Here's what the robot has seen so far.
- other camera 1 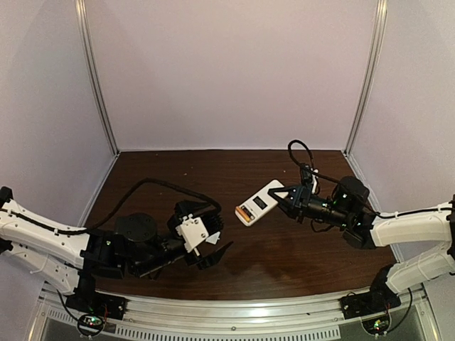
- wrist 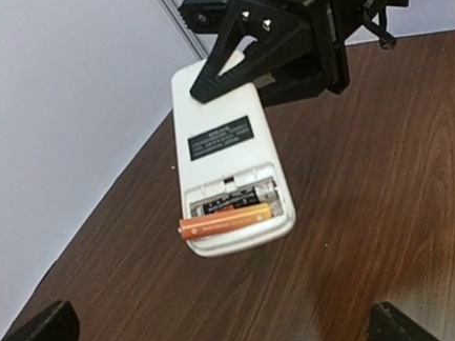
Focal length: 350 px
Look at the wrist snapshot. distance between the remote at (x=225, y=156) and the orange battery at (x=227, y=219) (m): 0.04
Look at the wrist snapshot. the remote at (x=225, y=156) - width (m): 0.05
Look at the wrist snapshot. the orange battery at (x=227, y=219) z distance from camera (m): 0.16
